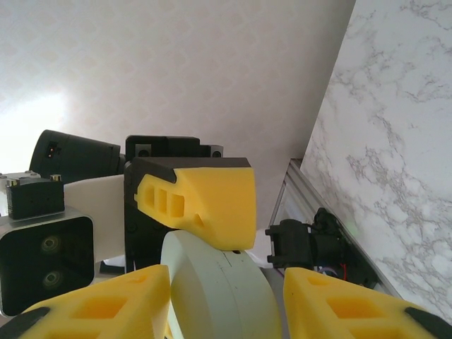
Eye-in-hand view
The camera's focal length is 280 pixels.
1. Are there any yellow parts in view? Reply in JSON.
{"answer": "yes"}
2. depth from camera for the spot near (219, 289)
I'd estimate 78mm.
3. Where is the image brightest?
There is a bright, washed-out patch at the left edge.
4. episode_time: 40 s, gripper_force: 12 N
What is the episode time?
40 s
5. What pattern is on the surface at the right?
It has a white and grey marble pattern.
